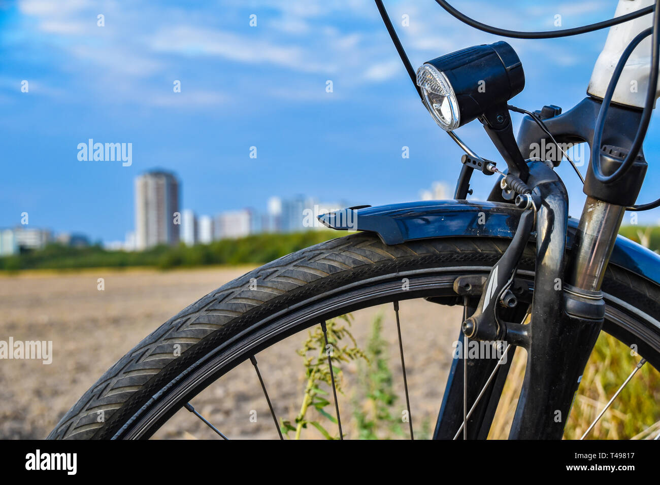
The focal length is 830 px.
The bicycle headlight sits 521 mm from the camera.
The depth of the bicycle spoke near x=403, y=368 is 618 mm.
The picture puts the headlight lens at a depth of 536 mm.
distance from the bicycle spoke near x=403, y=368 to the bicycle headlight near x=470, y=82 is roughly 220 mm
